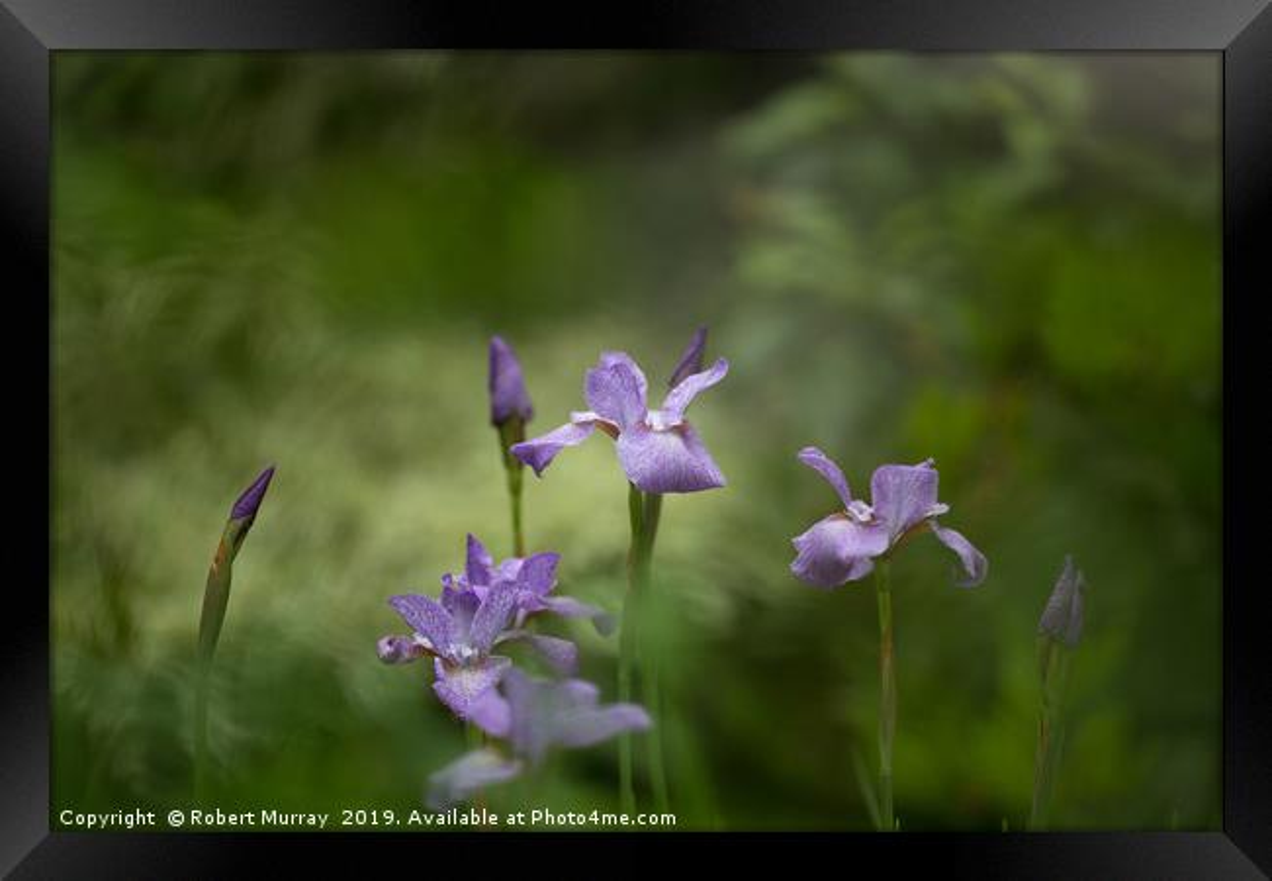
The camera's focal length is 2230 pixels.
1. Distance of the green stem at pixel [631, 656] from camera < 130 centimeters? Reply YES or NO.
YES
